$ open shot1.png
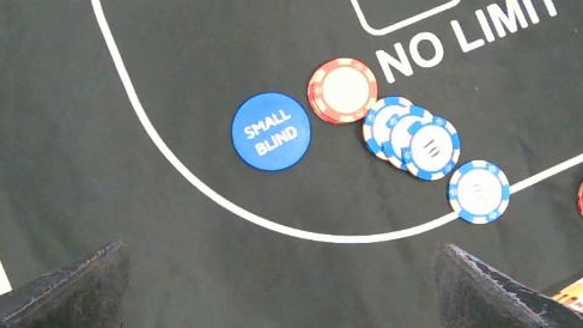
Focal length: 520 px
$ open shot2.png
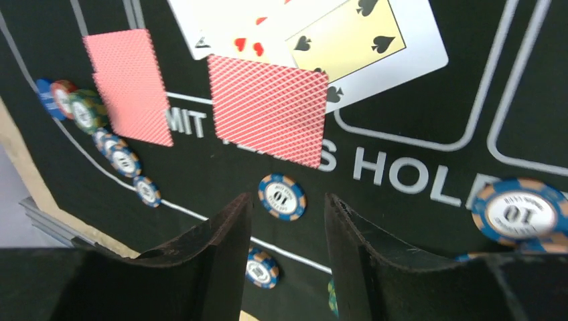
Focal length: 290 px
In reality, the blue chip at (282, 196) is 4.0 cm wide.
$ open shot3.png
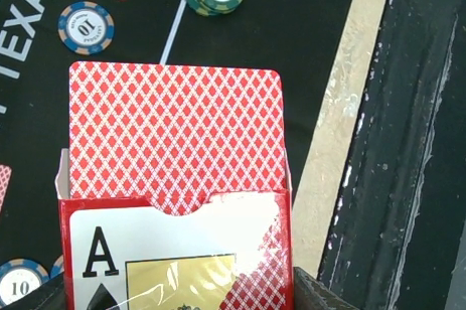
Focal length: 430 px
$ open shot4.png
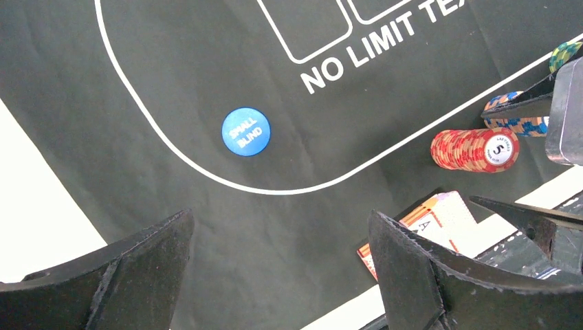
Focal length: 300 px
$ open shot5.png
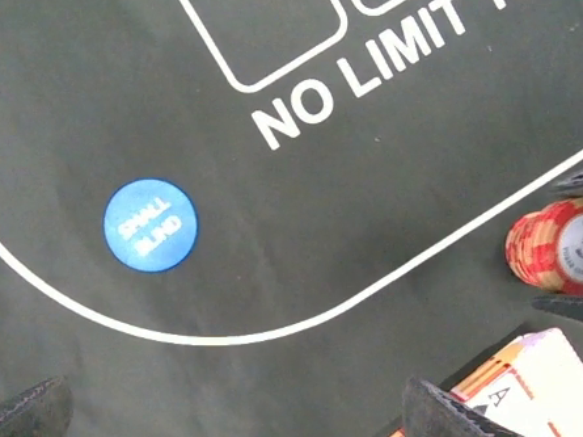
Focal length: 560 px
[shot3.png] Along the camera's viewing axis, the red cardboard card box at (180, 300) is 11.7 cm out.
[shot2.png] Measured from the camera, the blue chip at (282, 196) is 22.0 cm away.
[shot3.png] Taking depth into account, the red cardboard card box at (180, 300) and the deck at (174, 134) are 4.6 cm apart.
